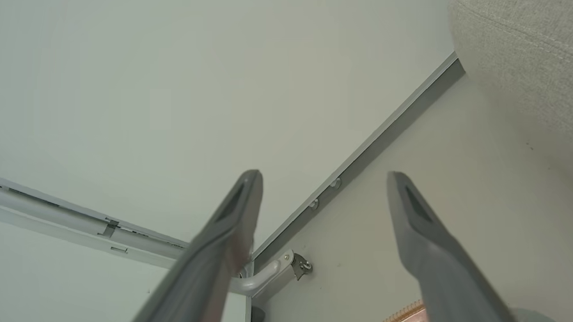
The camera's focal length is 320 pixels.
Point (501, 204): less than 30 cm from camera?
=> No.
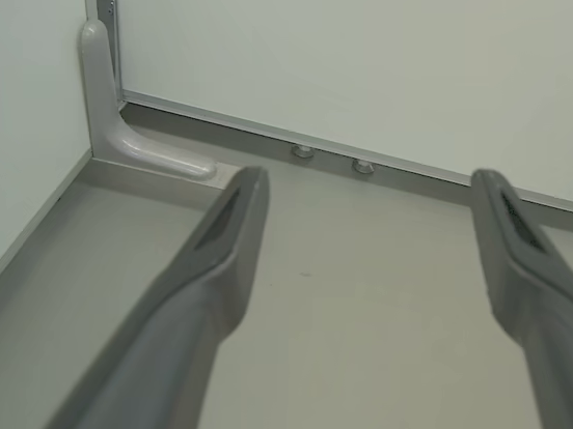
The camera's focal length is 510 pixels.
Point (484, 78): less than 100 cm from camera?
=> Yes.
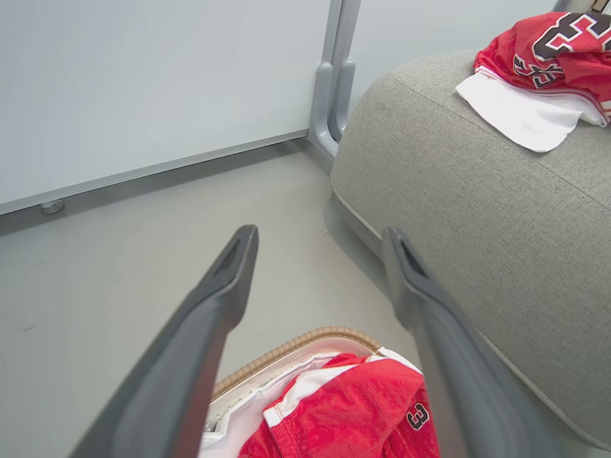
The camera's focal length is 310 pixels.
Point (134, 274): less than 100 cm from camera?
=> Yes.
